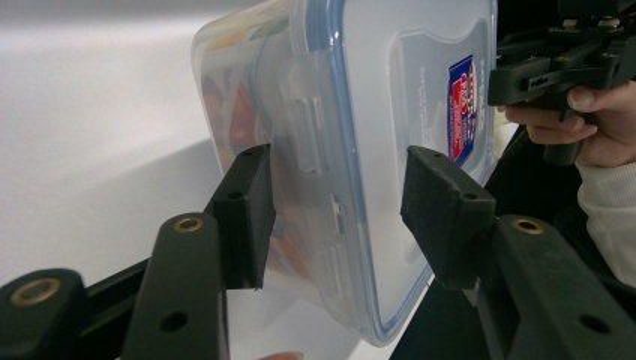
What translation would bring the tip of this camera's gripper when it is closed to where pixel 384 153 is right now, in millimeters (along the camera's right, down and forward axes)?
(21, -6, 18)

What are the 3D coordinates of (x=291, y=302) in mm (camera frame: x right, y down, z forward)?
(-13, 60, 159)

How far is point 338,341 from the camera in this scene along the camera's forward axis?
0.165 m

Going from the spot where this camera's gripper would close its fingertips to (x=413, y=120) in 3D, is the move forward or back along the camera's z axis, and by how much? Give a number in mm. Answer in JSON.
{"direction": "forward", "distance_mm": 48}

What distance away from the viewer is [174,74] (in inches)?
6.97

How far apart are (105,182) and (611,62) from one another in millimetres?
282

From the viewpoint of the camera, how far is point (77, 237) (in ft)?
0.394

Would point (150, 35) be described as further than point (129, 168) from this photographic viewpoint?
Yes

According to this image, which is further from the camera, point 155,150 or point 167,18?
point 167,18

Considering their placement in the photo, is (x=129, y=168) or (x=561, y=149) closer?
(x=129, y=168)

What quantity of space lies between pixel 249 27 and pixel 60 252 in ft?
0.350

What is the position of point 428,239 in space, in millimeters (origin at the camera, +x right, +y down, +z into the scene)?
(33, 17, 96)

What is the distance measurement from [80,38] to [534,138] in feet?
1.079

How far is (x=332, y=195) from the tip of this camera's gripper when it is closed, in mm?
11

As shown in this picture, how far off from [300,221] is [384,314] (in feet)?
0.184

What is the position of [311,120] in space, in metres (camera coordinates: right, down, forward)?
(-0.002, -0.019, 0.103)

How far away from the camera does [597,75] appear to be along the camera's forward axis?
20.1 cm

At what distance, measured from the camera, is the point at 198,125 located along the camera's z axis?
172 mm

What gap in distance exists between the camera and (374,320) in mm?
131

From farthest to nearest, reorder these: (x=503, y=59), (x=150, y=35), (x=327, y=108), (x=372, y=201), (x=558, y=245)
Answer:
(x=503, y=59), (x=150, y=35), (x=372, y=201), (x=327, y=108), (x=558, y=245)

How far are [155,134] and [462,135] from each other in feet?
0.596

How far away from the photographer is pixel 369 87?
0.365 ft

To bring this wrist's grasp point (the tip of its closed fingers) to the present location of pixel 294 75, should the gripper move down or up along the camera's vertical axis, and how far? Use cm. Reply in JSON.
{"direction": "up", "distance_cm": 2.8}

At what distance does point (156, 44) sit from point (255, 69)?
97 millimetres

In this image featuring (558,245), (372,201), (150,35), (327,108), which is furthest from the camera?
(150,35)

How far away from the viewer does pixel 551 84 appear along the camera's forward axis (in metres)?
0.210

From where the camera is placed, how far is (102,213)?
128mm
